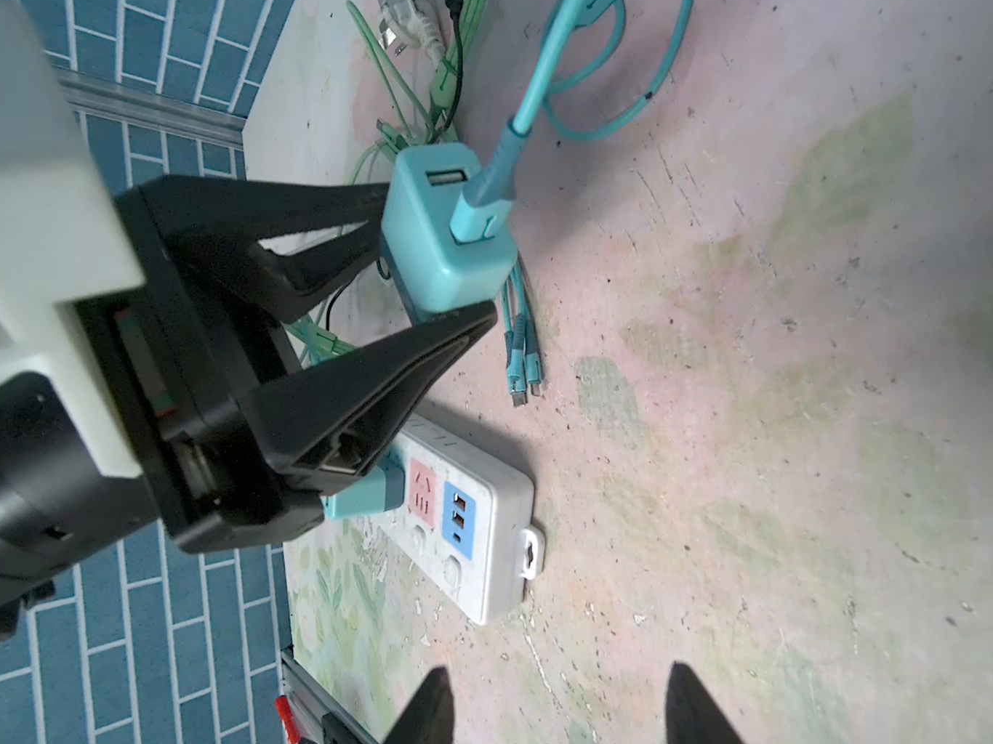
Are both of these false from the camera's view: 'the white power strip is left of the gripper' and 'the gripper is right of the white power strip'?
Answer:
no
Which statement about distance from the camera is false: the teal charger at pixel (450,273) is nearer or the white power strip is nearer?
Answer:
the white power strip is nearer
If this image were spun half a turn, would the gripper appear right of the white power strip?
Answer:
no
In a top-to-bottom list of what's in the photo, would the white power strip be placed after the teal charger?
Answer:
yes
